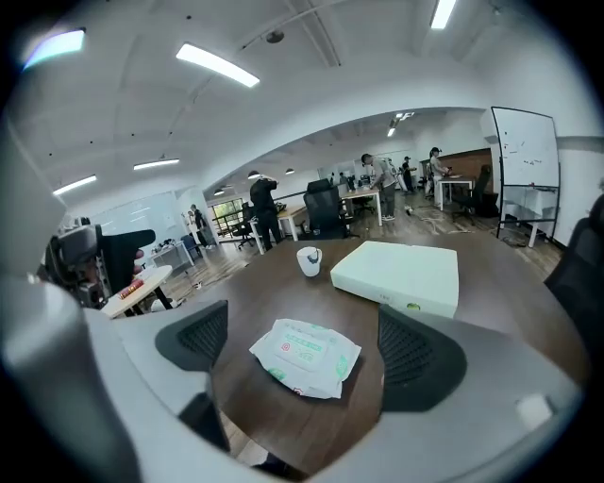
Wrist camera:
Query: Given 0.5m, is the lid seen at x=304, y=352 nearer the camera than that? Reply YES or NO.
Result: YES
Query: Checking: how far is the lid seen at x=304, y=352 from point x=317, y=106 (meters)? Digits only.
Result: 3.51
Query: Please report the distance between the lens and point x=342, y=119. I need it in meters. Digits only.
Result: 2.21
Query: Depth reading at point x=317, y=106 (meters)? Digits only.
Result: 2.27
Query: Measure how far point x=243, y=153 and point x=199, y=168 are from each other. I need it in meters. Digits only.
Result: 2.43
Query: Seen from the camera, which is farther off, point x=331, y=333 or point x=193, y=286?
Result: point x=193, y=286
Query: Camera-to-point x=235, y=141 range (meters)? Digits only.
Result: 3.32
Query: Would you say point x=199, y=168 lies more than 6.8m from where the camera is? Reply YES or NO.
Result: NO
